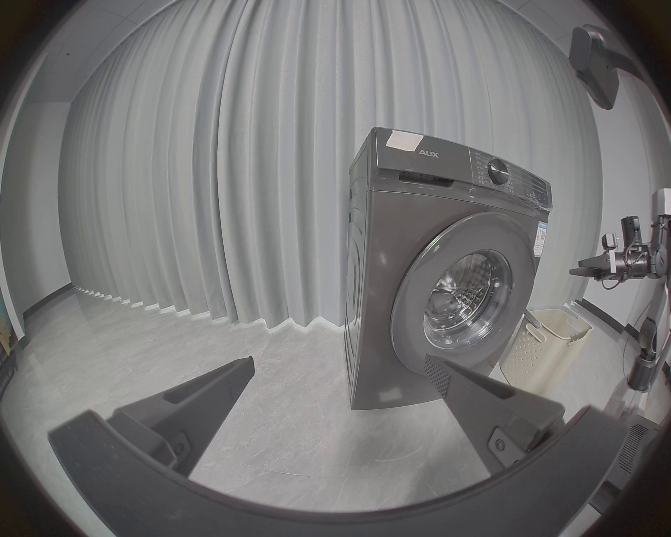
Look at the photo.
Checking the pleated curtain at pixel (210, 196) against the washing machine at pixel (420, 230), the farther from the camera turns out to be the pleated curtain.
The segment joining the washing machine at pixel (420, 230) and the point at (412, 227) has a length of 2.0 centimeters.
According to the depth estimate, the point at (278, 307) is 102.5 centimeters from the camera.
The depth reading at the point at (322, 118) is 70.1 centimeters.
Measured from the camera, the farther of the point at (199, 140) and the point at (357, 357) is the point at (199, 140).
